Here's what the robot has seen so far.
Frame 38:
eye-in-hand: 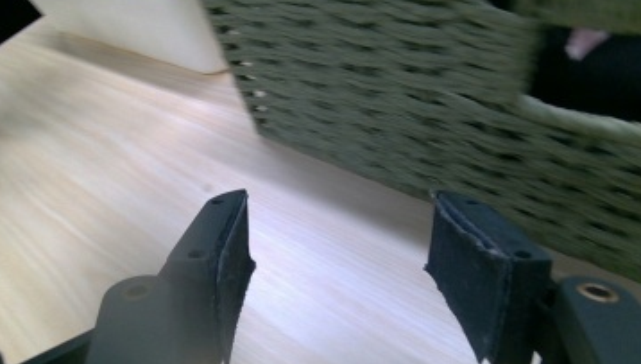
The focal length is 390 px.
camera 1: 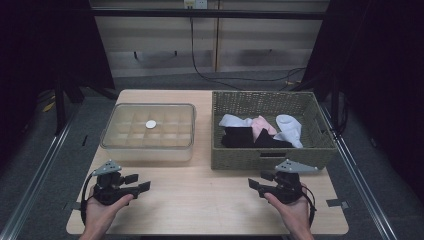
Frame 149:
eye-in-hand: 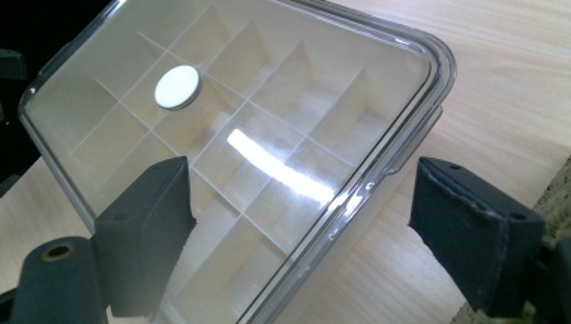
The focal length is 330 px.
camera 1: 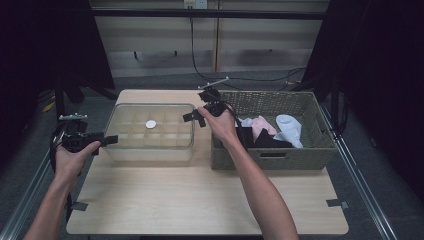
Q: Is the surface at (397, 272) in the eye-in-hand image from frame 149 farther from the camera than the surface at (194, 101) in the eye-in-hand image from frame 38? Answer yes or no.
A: No.
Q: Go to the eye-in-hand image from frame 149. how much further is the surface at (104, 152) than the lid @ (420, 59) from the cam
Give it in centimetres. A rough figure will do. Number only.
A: 10
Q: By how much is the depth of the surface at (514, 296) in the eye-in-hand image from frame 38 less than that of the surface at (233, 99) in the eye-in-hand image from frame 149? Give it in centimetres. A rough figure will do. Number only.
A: 18
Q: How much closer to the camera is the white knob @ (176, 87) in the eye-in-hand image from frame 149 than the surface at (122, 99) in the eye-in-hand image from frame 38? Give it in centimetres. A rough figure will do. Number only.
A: 10
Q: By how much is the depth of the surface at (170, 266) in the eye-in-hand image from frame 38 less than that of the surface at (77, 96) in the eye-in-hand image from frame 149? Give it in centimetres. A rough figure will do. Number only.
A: 23
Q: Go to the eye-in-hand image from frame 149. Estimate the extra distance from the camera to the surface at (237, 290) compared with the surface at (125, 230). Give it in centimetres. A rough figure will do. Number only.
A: 16
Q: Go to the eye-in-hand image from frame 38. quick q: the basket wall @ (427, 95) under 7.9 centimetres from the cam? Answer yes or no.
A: No.
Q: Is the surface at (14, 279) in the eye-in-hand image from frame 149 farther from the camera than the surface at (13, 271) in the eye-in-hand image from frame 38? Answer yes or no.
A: Yes.
